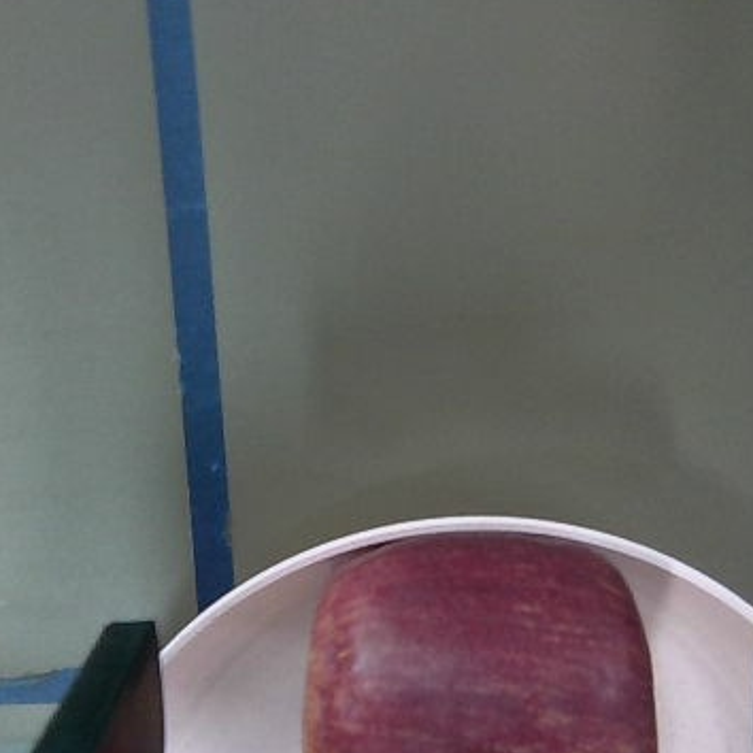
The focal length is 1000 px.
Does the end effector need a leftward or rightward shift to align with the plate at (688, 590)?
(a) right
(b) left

(a) right

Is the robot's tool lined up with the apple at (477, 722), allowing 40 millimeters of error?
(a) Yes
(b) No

(a) Yes

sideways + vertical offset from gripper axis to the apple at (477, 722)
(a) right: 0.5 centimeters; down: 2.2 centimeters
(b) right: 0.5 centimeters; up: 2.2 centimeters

(a) right: 0.5 centimeters; down: 2.2 centimeters

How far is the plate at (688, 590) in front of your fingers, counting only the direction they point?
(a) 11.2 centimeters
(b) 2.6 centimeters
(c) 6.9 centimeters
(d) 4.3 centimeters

(c) 6.9 centimeters

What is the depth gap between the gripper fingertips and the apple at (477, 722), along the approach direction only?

1.6 centimeters

